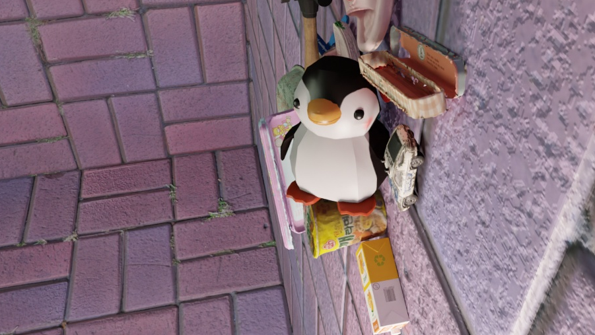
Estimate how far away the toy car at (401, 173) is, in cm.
69.1
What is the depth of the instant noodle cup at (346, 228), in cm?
87.1
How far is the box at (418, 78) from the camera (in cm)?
60.4
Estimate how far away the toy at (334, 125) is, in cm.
76.1
